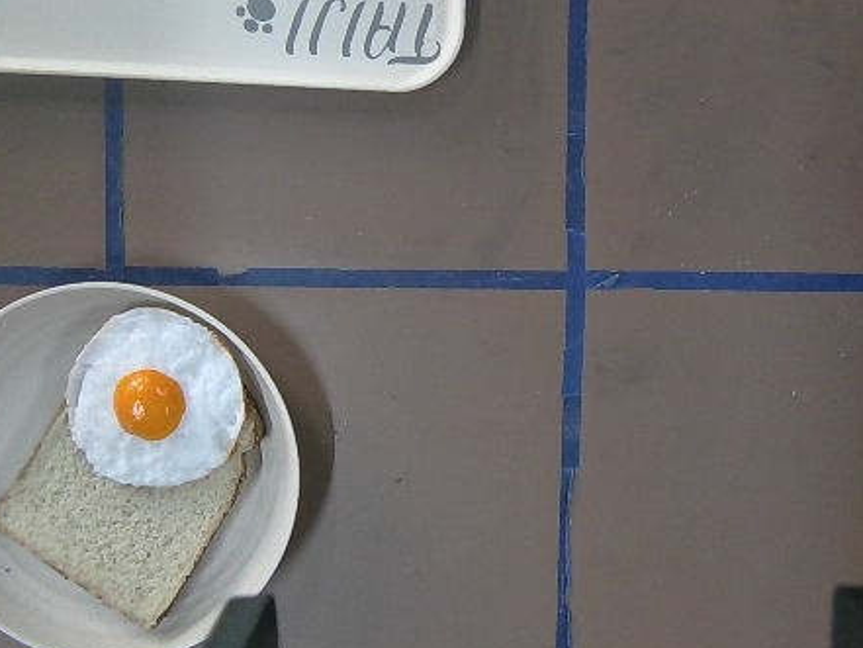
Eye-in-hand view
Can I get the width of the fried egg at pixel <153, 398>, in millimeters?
Side to side, the width of the fried egg at pixel <153, 398> is about 92 millimeters.
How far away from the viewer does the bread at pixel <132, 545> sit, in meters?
In camera coordinates, the bread at pixel <132, 545> has a depth of 0.475 meters.
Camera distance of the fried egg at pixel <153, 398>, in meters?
The fried egg at pixel <153, 398> has a depth from the camera of 0.456 meters.
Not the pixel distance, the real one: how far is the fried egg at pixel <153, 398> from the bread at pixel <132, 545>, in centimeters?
The 3D distance between the fried egg at pixel <153, 398> and the bread at pixel <132, 545> comes to 8.4 centimeters.
